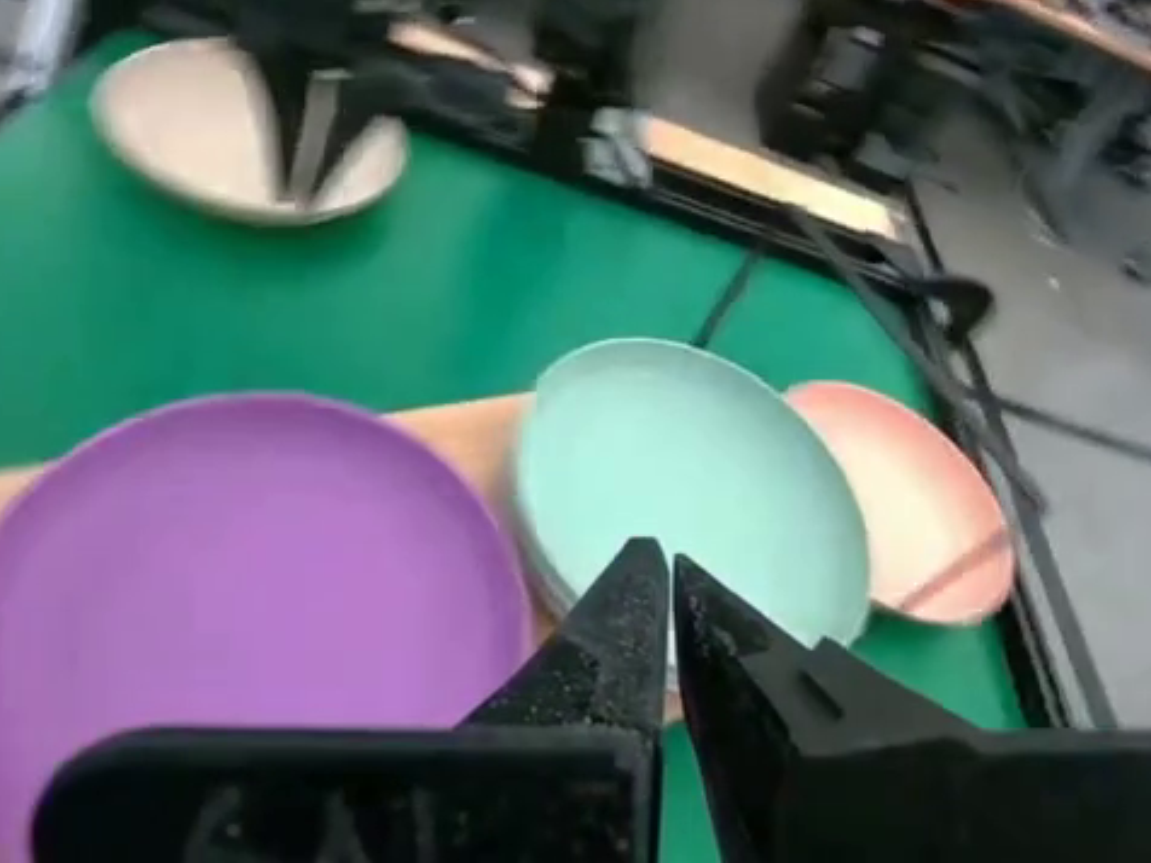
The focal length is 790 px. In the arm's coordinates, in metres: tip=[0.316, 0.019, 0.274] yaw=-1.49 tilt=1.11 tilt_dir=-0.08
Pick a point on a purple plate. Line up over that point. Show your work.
Purple plate: at (245, 574)
Spot straight below the gripper: below the image
Gap right in the image ≈ -0.085 m
Gap up in the image ≈ 0.114 m
Image right, in the arm's axes = (cos(yaw), sin(yaw)) = (cos(-1.49), sin(-1.49)) = (0.081, -0.997)
Image up, in the arm's axes = (-sin(yaw), cos(yaw)) = (0.997, 0.081)
Move = gap right × image right + gap up × image up = -0.085 × (0.081, -0.997) + 0.114 × (0.997, 0.081) = (0.107, 0.094) m
Goal = tip + move = (0.316, 0.019) + (0.107, 0.094) = (0.423, 0.113) m
Distance to move = √(0.107² + 0.094²) = 0.142 m
Lined up before moving (within 0.02 m)? 0.142 ≥ 0.02, so no
